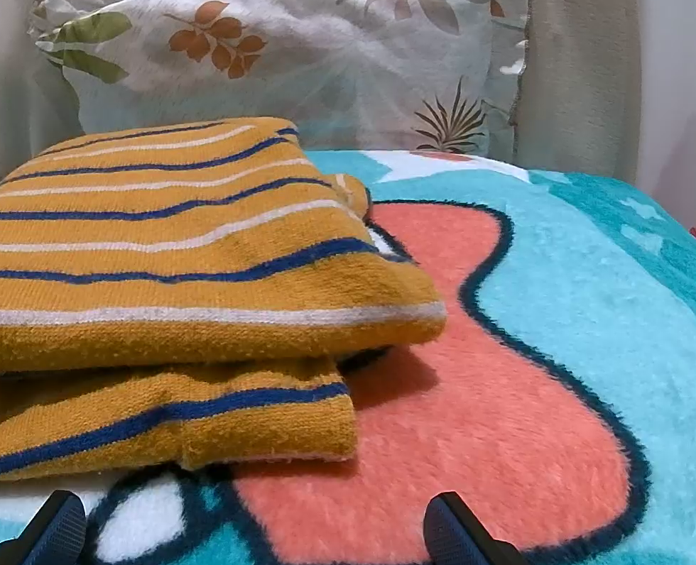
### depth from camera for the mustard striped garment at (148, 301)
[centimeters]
11.3 centimeters.

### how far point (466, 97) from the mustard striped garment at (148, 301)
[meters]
Somewhere around 0.397 meters.

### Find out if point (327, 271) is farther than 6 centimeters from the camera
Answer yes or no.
yes

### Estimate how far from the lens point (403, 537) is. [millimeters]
The camera is 103 millimeters from point (403, 537).

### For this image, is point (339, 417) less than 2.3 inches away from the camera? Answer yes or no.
no

